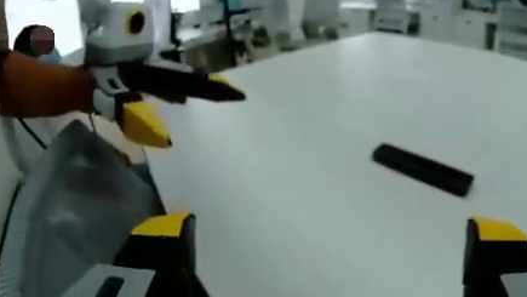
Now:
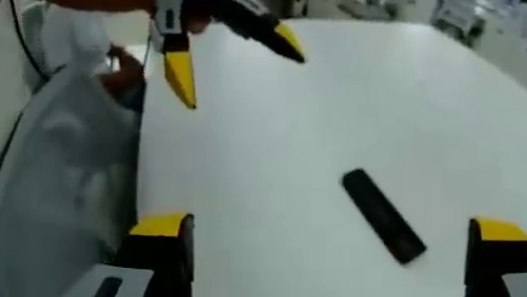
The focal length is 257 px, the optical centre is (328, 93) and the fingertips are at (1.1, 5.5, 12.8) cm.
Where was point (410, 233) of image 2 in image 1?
[455, 173]
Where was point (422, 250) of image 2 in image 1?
[471, 179]
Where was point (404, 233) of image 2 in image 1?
[449, 175]
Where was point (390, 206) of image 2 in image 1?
[426, 160]
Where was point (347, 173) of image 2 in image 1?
[374, 151]
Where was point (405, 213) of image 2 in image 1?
[442, 160]
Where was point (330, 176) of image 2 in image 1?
[357, 157]
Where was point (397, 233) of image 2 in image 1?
[444, 176]
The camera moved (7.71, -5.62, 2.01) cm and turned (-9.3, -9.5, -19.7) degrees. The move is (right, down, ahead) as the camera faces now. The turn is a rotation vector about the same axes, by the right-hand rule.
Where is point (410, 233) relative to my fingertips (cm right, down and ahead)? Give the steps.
Match in image 1: (455, 173)
Lens distortion: noticeable, but triangulation still works here
Without the rotation = (455, 173) rotated by (9.3, 9.5, 19.7) degrees = (474, 181)
Parallax in x = 474 − 410 = 64 px
Pixels from centre = 474 − 328 = 146 px
Depth = (focal length × move right − pixels from centre × move ahead) / parallax = (257 × 7.71 − 146 × 2.01) / 64 = (1981.47 − 293.46) / 64 = 1688.01 / 64 = 26.4 cm
Right of the camera ≈ 9.9 cm
Down from the camera ≈ 16.8 cm
From the fingertips = (right, down, depth) − fingertips = (9.9, 16.8, 26.4) − (1.1, 5.5, 12.8) = (8.8, 11.3, 13.6) cm
If I closed now, would that point be between the fingertips? no
